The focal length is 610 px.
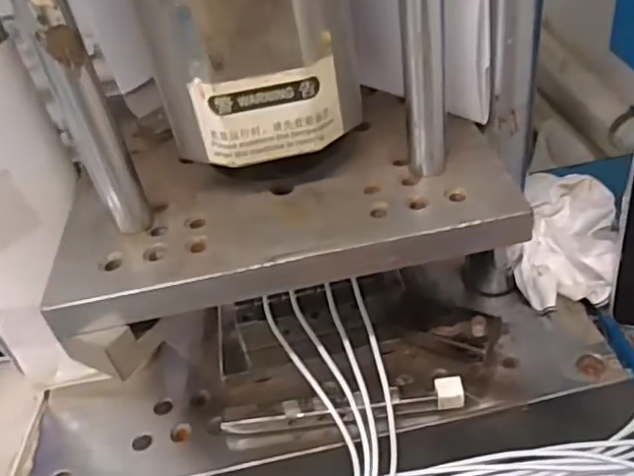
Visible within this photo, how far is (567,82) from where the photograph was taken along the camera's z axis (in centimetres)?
146.8

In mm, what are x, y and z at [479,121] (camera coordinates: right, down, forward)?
(115, -82, 428)

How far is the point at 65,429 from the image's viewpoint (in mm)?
520

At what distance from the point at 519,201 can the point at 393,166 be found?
0.302 feet

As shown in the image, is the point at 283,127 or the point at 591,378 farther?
the point at 591,378

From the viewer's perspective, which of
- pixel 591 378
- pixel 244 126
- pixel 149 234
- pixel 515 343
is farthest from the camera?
pixel 515 343

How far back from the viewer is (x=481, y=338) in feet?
1.539

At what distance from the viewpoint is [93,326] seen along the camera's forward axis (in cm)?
36.0

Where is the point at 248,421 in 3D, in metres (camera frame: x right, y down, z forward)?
(-0.052, 0.141, 0.468)

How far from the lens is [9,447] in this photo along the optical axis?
54.7 cm

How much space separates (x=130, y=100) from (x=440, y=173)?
0.778ft

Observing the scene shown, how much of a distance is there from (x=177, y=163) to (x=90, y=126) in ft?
0.323

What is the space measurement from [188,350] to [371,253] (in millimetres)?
279

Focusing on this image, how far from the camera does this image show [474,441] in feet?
1.422

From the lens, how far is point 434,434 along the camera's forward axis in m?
0.444

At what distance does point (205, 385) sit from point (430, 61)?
12.55 inches

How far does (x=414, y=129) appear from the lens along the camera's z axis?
375 millimetres

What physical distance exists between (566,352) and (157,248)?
329 millimetres

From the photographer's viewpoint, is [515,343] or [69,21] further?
[515,343]

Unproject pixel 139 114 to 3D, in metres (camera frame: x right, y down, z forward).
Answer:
(-0.131, -0.092, 0.470)

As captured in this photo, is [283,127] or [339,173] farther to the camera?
[339,173]

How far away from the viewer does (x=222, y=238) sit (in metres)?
0.369

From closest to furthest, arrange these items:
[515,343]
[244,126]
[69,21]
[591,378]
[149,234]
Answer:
1. [69,21]
2. [244,126]
3. [149,234]
4. [591,378]
5. [515,343]
